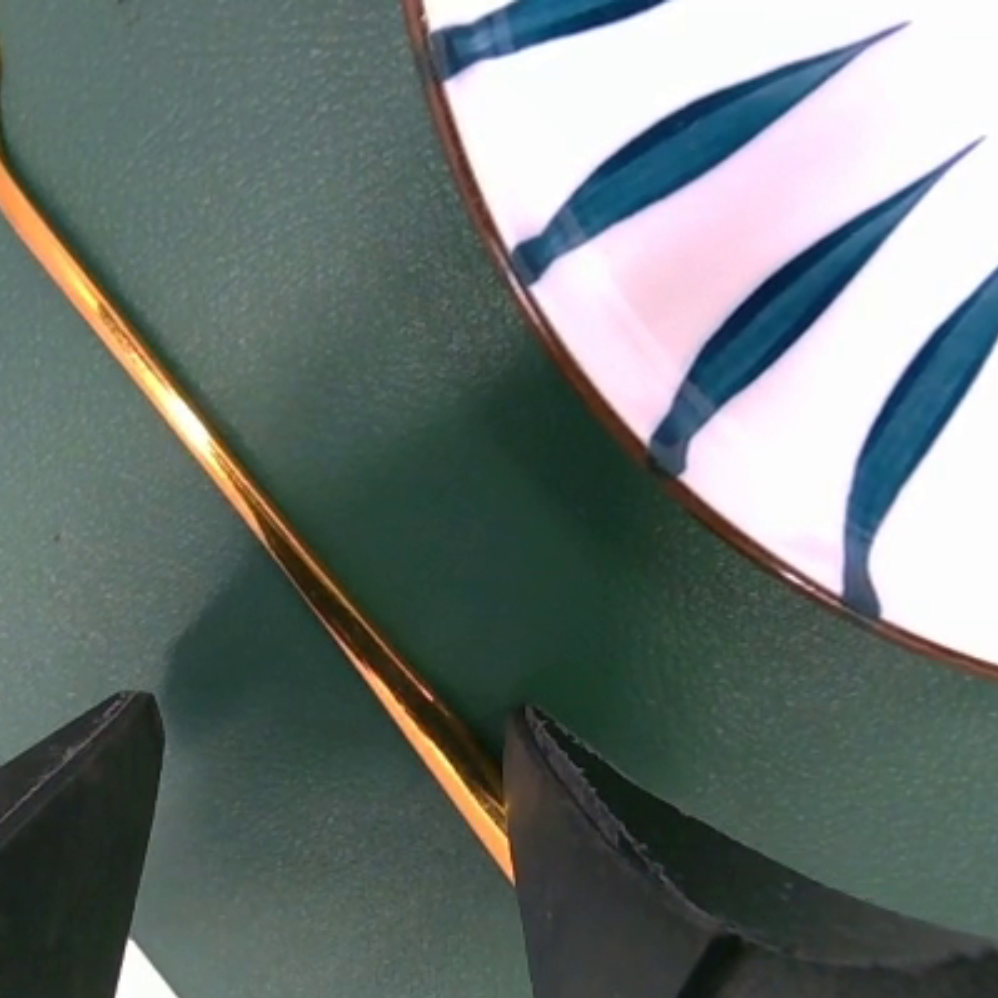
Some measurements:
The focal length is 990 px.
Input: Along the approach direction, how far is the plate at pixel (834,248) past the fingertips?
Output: The plate is 2.4 cm ahead.
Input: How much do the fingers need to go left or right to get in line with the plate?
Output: Something like 6.0 cm to the right.
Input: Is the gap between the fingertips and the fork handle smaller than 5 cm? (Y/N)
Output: Y
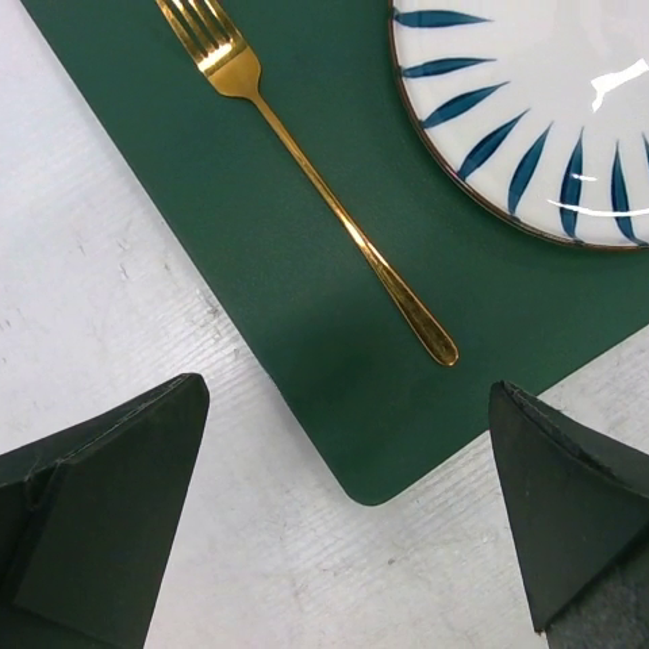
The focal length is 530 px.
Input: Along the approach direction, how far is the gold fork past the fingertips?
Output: The gold fork is 17.2 cm ahead.
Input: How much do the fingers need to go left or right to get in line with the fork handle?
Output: Something like 3.5 cm to the right.
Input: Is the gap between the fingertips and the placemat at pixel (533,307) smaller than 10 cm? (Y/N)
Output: N
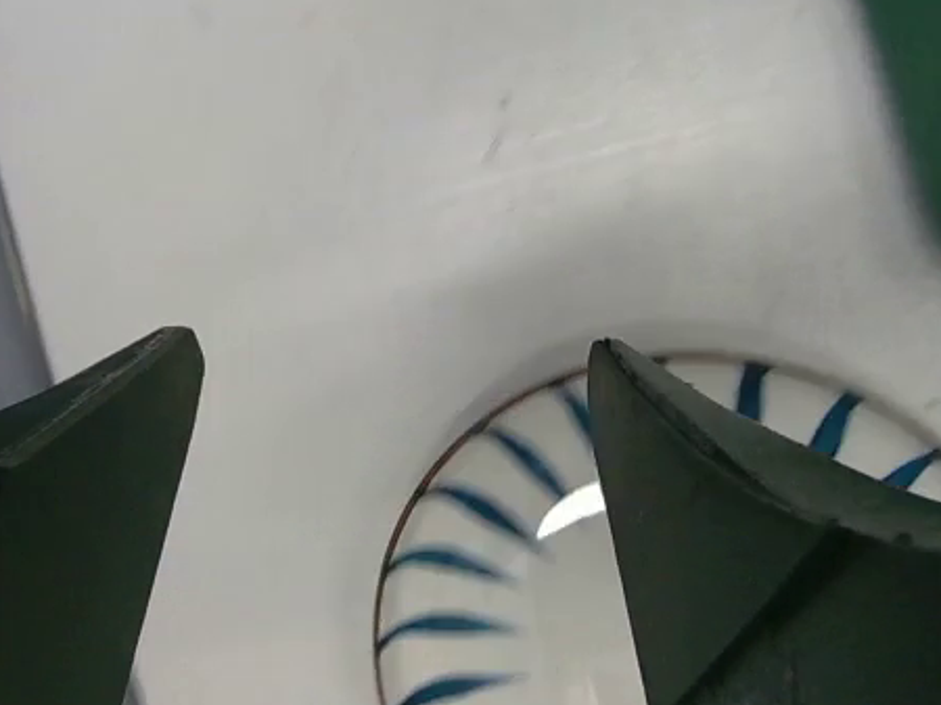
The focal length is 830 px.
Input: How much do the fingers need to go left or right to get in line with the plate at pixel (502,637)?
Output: Something like 3.4 cm to the right.
